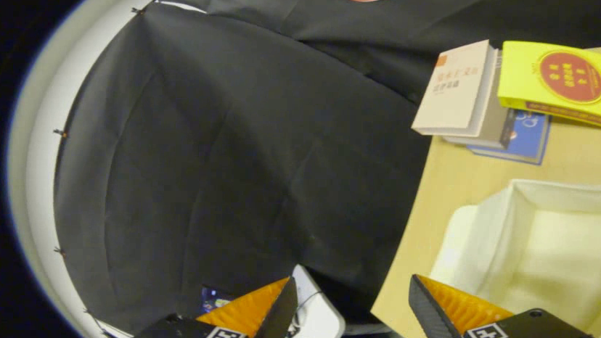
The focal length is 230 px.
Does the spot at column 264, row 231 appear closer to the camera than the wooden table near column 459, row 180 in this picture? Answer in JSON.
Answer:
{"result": false}
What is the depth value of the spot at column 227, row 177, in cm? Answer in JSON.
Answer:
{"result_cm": 78.1}
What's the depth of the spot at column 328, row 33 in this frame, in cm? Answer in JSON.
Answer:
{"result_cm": 68.2}
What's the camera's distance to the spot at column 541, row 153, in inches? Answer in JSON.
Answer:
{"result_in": 9.3}
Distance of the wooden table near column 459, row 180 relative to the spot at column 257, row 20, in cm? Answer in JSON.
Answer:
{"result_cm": 93.9}
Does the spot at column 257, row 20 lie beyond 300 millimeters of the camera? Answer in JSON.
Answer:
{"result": true}
